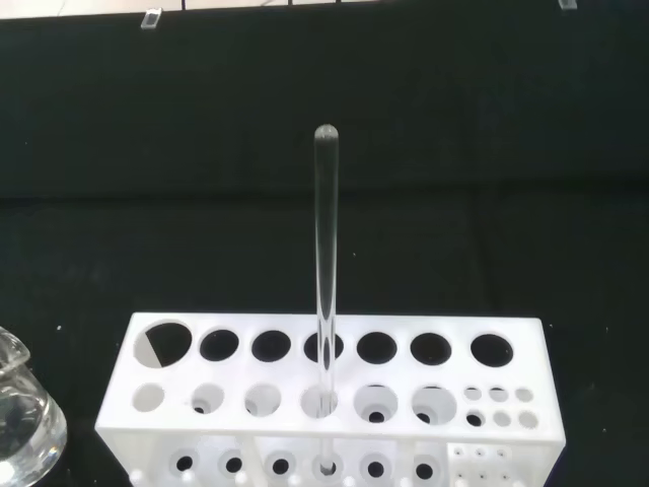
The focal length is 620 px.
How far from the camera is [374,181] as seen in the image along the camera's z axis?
0.548m

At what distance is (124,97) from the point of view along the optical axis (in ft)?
2.143

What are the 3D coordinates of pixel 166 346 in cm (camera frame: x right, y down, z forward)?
(-9.1, 5.8, 35.2)

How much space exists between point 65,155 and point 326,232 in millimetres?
452

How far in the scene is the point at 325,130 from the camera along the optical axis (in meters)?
0.198

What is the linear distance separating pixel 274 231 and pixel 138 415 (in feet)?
0.756

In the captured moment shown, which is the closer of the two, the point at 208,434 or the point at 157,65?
the point at 208,434

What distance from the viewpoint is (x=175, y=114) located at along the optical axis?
629mm

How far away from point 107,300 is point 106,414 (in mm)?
177

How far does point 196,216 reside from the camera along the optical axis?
53.0 centimetres

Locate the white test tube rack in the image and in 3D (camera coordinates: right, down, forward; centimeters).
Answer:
[335,405], at (0.4, 8.1, 31.0)

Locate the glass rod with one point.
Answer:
(327, 273)

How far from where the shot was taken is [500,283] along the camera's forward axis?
46.5 cm

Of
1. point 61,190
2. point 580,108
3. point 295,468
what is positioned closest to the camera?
point 295,468

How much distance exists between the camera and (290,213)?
0.526 meters

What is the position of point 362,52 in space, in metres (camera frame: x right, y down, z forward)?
(0.039, -0.213, 0.689)

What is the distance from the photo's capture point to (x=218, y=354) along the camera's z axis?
350 mm

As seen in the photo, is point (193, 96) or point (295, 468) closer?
point (295, 468)

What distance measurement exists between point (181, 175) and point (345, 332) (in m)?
0.293
